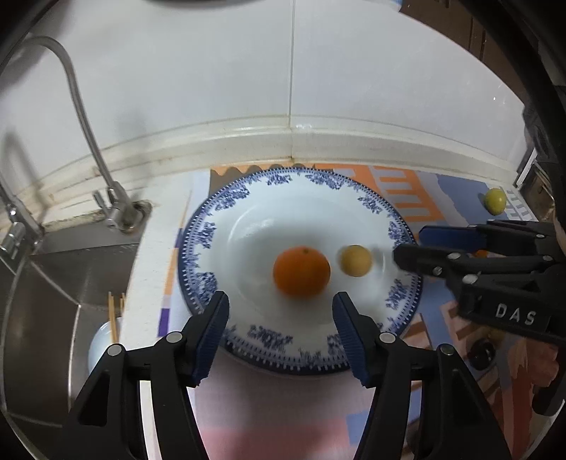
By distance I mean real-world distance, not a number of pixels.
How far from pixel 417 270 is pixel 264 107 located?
0.811 ft

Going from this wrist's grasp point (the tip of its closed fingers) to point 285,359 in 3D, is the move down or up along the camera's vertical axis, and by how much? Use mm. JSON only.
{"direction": "down", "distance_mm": 40}

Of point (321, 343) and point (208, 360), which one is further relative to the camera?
point (321, 343)

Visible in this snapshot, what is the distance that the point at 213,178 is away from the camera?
24.9 centimetres

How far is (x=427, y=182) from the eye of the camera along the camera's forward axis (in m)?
0.272

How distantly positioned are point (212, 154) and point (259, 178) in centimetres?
8.4

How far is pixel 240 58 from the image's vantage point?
0.595 feet

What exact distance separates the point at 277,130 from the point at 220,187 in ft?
0.347

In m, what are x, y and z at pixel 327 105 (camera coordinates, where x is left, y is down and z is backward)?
(-0.062, -0.177, -0.243)

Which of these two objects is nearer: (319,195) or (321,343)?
(321,343)

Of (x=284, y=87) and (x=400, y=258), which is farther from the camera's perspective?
(x=284, y=87)

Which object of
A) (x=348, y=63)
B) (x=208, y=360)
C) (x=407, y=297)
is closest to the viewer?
(x=208, y=360)

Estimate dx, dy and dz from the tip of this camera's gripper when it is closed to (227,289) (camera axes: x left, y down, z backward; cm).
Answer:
(4.0, 0.3, -2.8)

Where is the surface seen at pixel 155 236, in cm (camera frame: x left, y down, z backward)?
(13.2, -0.4, -20.2)

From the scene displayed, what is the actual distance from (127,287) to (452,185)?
18.68 inches

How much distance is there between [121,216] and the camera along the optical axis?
19.8 cm

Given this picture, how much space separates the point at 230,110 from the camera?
0.235 meters

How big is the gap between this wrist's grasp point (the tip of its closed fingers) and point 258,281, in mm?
41

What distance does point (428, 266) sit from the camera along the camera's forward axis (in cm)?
10.2

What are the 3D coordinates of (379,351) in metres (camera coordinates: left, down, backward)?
(-0.038, 0.043, -0.069)

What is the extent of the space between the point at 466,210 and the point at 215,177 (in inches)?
14.41

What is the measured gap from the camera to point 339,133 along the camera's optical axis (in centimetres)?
26.4

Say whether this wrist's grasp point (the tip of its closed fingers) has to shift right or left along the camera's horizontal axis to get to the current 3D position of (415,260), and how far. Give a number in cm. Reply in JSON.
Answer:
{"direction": "right", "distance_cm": 8.4}

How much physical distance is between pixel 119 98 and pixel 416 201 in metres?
0.415

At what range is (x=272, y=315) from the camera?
0.488 ft

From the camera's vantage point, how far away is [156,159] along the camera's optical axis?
25.3cm

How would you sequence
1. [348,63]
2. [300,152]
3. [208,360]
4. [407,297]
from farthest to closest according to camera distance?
[300,152] > [348,63] > [407,297] > [208,360]
